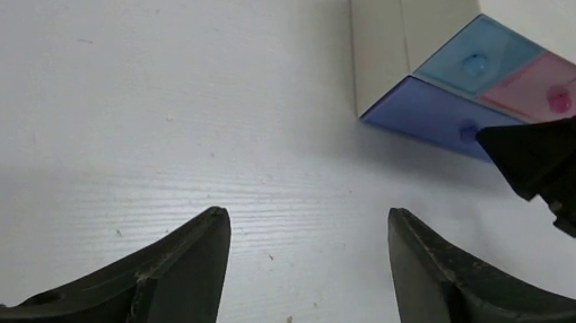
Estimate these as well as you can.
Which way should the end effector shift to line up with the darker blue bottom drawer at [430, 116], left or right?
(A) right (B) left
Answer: (A) right
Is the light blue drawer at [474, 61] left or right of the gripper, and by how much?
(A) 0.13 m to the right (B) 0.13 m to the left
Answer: (A) 0.13 m to the right
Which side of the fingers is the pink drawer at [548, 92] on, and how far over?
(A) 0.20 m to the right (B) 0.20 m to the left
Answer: (A) 0.20 m to the right
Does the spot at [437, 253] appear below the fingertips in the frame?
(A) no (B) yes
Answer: (B) yes
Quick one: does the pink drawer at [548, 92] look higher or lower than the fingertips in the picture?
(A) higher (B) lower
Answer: (A) higher
